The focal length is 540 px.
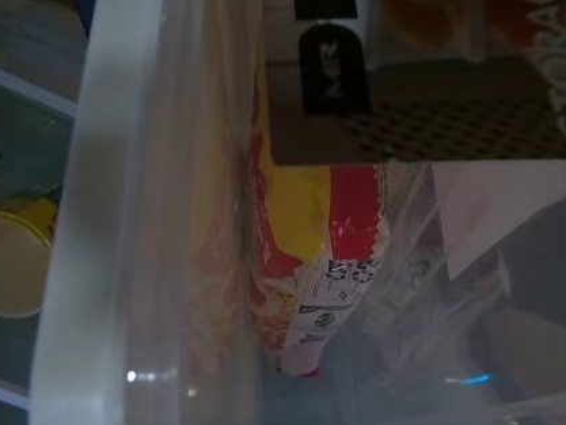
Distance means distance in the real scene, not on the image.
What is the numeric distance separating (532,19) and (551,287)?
0.06 metres

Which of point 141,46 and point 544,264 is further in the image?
point 544,264

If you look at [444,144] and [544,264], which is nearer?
[444,144]

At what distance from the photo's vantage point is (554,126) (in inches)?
2.29

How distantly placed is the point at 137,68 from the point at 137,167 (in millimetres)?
10

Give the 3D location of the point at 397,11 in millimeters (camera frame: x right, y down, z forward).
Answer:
(13, -22, 62)

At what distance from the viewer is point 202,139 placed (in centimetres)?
5.9

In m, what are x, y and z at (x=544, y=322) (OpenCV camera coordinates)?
(0.050, 0.021, 0.104)

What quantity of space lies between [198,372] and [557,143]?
0.151 feet

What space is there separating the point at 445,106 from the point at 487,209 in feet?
0.09

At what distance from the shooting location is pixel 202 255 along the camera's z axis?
0.06m

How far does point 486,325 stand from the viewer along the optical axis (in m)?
0.10

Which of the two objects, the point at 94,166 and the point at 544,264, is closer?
the point at 94,166

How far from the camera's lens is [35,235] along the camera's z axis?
14.13 inches

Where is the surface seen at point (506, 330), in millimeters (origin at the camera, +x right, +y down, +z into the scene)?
(43, 23, 102)

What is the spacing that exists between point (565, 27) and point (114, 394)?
0.06 m

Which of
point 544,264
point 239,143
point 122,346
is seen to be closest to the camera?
point 122,346

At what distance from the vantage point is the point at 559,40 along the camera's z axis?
0.06 meters

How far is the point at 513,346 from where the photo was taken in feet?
0.34

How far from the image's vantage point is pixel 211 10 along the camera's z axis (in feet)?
0.21

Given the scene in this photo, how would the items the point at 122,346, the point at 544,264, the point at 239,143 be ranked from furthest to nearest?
the point at 544,264 → the point at 239,143 → the point at 122,346

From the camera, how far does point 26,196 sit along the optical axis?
1.293 ft
